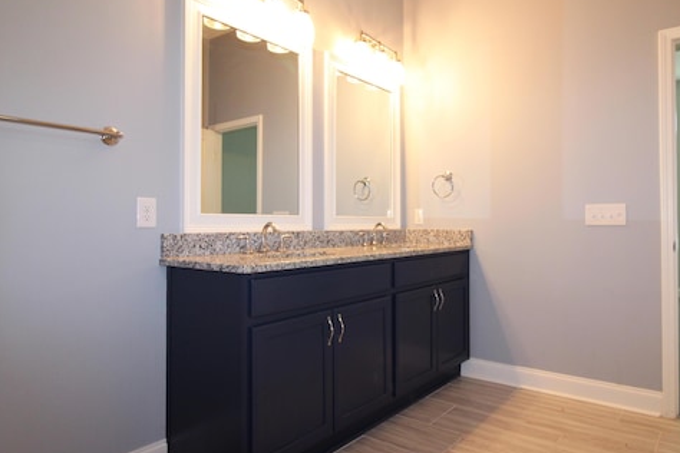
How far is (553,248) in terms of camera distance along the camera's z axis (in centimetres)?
258

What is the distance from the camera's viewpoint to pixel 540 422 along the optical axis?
2.22 meters

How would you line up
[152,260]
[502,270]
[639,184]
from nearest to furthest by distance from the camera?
1. [152,260]
2. [639,184]
3. [502,270]

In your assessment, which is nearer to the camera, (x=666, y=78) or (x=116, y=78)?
(x=116, y=78)

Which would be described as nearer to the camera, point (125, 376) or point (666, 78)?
point (125, 376)

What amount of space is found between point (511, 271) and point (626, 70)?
1.32 meters

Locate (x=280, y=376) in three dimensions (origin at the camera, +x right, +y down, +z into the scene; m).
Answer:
(-0.21, 0.56, 1.71)

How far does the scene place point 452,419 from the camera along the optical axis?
7.53 ft

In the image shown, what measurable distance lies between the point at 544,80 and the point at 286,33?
5.05ft

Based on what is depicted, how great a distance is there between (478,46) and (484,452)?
2390 millimetres

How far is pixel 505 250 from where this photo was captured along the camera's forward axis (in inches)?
109

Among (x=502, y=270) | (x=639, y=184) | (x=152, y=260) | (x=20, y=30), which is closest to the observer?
(x=20, y=30)

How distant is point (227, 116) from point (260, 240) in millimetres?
608

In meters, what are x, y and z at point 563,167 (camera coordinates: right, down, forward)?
(1.32, -0.35, 2.53)

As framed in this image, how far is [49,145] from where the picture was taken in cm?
163

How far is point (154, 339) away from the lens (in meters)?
1.89

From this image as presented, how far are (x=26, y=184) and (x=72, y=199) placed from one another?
0.14 metres

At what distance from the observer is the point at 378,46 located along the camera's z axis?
296 centimetres

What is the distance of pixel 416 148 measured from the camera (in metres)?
3.19

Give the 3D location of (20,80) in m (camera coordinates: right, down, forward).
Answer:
(-1.04, -0.48, 1.57)

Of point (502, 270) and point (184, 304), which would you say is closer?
point (184, 304)

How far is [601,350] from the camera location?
95.1 inches

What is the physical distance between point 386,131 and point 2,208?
2.22 meters
